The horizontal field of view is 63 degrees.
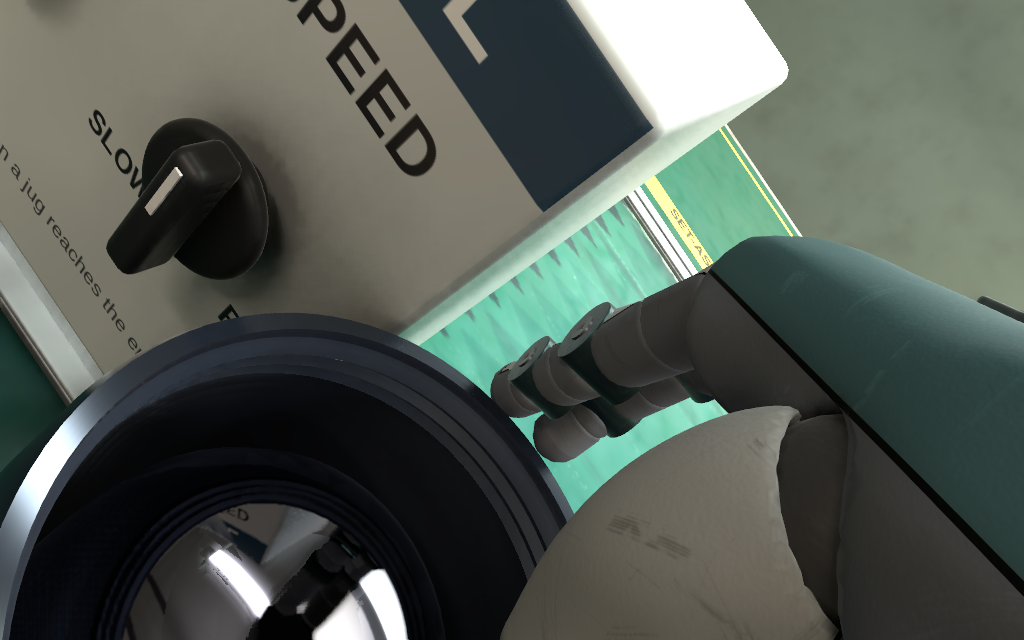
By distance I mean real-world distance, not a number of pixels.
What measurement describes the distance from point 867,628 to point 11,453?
0.349 meters

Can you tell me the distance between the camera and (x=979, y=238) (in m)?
2.437

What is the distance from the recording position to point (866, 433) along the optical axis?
0.252 feet

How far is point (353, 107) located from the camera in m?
0.178

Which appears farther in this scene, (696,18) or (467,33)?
(696,18)

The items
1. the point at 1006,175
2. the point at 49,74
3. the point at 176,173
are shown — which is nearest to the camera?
the point at 176,173

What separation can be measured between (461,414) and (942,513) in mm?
143

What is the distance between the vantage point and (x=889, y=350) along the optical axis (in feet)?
0.275

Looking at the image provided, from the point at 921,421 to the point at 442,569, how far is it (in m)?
0.181

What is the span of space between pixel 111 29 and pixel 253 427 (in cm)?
10.7

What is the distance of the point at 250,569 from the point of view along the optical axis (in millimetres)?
161

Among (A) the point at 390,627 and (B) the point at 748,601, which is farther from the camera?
(A) the point at 390,627

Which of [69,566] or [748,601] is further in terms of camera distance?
[69,566]

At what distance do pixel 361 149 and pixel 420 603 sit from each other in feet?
0.333

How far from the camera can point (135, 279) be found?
0.238m

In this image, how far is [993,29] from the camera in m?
2.249

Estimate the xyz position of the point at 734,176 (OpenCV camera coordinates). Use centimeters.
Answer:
(27.1, -17.4, 101.6)

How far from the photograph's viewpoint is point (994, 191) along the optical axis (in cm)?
237.7

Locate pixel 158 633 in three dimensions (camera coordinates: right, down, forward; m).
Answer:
(-0.062, 0.055, 0.147)

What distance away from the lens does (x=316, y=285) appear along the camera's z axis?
0.202m

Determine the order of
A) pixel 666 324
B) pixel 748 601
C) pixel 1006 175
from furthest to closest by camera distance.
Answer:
pixel 1006 175 → pixel 666 324 → pixel 748 601

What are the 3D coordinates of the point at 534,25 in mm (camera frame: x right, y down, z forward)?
(4, -53, 151)

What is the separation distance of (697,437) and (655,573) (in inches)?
0.60
